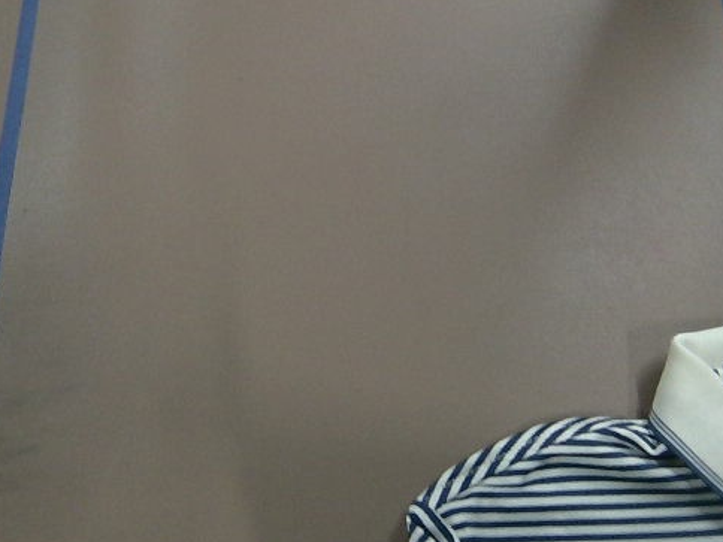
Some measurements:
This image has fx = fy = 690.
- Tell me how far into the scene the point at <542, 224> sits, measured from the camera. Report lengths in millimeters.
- 346 millimeters
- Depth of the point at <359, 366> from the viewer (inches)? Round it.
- 13 inches
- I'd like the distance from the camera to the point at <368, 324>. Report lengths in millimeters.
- 326 millimeters
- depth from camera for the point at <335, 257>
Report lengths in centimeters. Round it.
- 34 centimeters
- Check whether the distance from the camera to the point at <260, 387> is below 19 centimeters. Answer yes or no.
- no
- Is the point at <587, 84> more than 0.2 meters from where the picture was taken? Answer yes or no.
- yes
